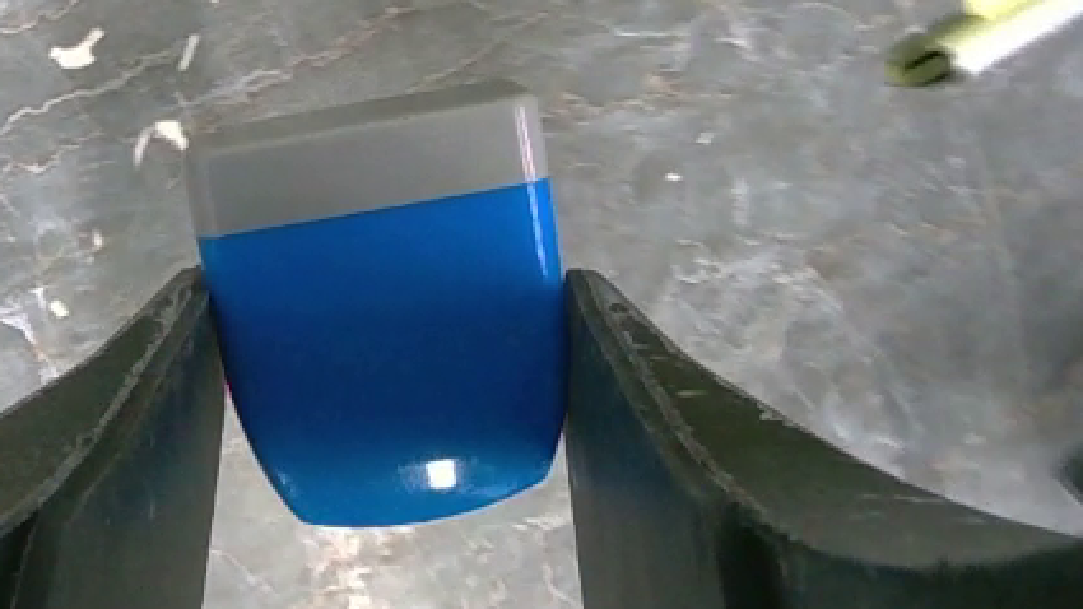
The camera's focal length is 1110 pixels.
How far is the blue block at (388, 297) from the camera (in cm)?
14.1
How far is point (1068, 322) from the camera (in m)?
0.319
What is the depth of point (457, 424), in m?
0.137
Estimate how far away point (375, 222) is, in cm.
13.1
